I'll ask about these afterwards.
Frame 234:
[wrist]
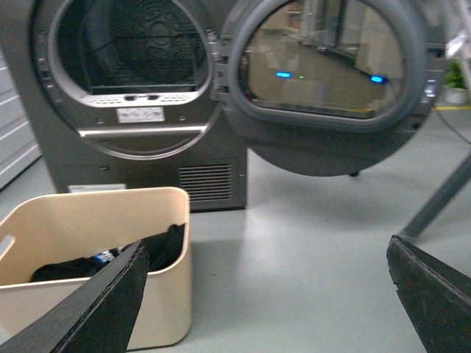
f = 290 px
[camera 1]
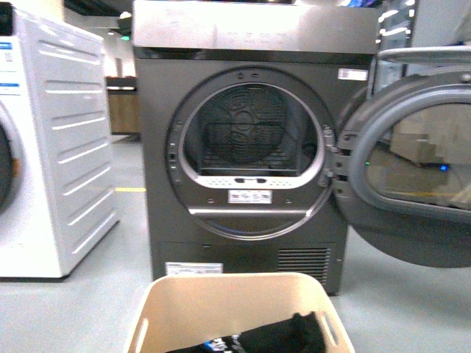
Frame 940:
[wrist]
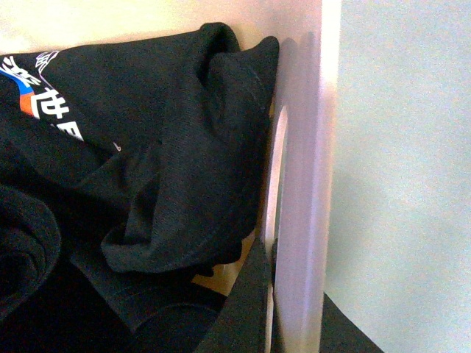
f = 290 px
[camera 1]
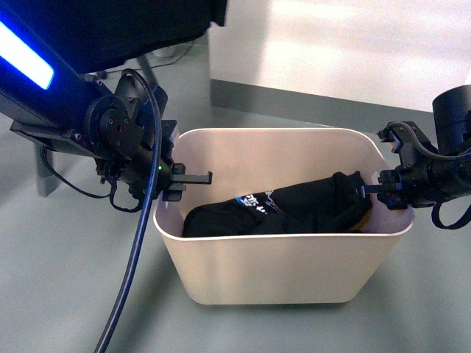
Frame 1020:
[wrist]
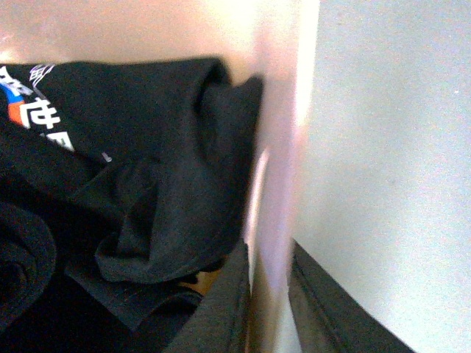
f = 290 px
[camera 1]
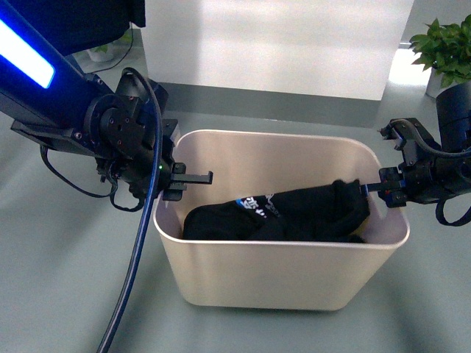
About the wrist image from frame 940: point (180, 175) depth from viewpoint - 11.1 cm.
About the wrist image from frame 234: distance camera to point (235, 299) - 68.8 cm.
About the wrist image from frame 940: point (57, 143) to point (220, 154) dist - 18.0 cm.
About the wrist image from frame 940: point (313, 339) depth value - 6.0 cm.
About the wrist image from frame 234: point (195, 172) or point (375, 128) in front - Point (375, 128).
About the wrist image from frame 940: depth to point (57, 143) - 22.9 cm.
